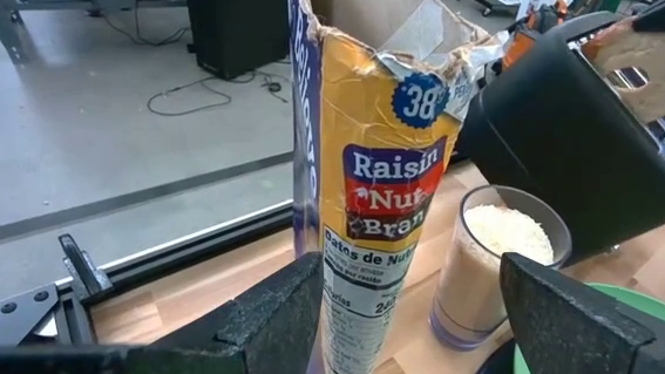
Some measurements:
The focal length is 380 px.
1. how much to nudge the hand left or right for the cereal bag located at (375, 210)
Left: 1.1 centimeters.
